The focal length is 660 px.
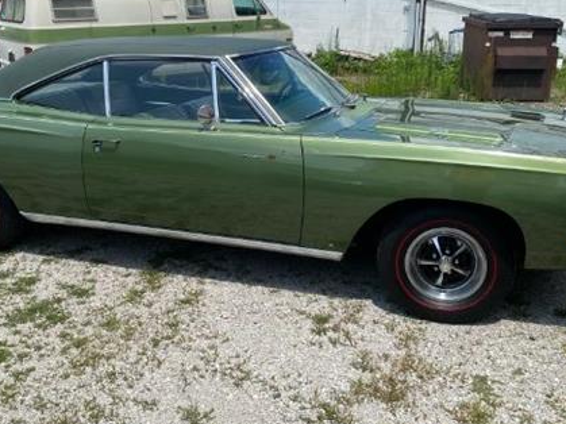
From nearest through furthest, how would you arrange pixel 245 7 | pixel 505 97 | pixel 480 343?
1. pixel 480 343
2. pixel 505 97
3. pixel 245 7

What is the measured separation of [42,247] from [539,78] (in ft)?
27.3

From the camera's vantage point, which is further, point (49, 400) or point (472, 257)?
point (472, 257)

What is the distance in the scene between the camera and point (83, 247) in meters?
4.60

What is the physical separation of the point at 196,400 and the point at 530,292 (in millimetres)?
2167

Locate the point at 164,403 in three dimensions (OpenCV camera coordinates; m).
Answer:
(-0.54, 0.86, 2.99)

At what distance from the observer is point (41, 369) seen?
3195mm

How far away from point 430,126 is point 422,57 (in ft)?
28.2

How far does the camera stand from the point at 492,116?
432 centimetres

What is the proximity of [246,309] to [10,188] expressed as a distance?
175cm

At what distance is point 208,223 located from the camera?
151 inches

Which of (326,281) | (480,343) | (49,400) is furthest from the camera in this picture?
(326,281)

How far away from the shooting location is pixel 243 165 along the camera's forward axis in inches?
144

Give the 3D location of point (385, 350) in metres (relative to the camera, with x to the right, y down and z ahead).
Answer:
(0.52, 0.70, 3.44)

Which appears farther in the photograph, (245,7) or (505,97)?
(245,7)

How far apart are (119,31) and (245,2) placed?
308cm

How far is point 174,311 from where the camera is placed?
3.77 metres

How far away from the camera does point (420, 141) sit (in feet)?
11.7

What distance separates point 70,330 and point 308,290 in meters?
1.40

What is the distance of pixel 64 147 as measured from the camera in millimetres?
3951

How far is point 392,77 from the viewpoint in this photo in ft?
34.5

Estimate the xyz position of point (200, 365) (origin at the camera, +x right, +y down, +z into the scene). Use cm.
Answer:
(-41, 76, 328)

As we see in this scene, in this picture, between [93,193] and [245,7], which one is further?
[245,7]
